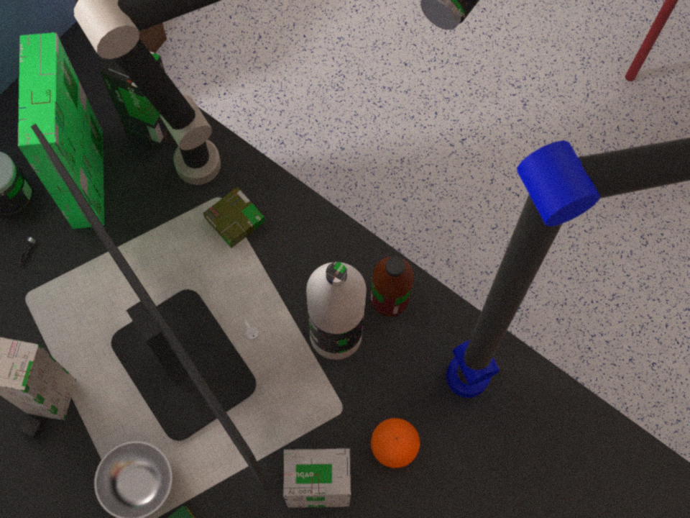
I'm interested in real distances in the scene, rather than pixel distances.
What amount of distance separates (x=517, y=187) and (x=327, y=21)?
2.375ft

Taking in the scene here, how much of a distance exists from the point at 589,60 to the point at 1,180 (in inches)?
67.92

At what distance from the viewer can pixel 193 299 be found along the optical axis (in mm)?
1641

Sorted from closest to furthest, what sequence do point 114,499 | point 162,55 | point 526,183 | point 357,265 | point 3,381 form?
point 526,183
point 3,381
point 114,499
point 357,265
point 162,55

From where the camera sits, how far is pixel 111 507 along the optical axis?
4.939ft

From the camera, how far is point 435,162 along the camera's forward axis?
2.59 metres

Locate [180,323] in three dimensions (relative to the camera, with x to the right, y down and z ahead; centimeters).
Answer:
(-27.8, 10.8, 162.6)

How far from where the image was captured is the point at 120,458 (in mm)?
1540

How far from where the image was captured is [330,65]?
268.9 cm

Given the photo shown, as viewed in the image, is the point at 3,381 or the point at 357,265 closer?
the point at 3,381

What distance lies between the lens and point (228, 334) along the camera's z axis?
1.63 metres

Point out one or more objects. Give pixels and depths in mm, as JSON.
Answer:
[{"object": "bottle", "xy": [336, 309], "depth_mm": 1387}, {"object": "box", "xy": [61, 125], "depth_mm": 1445}]

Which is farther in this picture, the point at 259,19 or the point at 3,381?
the point at 259,19

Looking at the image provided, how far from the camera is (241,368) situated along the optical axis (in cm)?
159.9

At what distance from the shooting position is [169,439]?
5.142 ft

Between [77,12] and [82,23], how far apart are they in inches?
0.62

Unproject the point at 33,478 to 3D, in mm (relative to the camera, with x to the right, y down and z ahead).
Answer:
(-499, 350, 1543)

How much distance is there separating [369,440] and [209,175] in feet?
1.78
